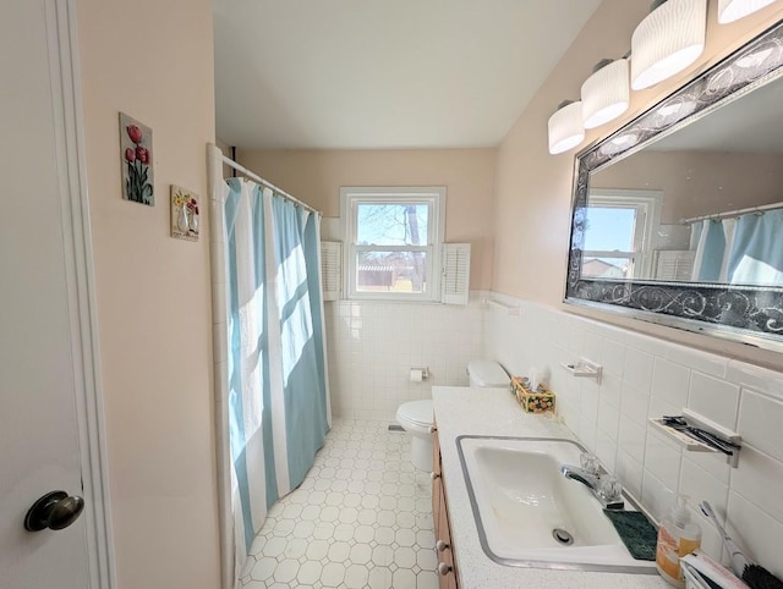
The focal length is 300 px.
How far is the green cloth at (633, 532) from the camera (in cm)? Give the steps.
Opposite edges: (622, 509), (654, 561)
Physical size ≈ 14.4 cm
Apparent size = √((654 − 622)² + (561 − 509)²) = 61 px
Distance from the camera = focal length × physical size ÷ apparent size = 300 × 14.4 ÷ 61 = 70.8 cm
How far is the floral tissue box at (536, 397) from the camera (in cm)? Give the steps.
Opposite edges: (511, 387), (555, 405)
Physical size ≈ 20.6 cm
Apparent size = √((555 − 511)² + (405 − 387)²) = 48 px
Distance from the camera = focal length × physical size ÷ apparent size = 300 × 20.6 ÷ 48 = 128.8 cm
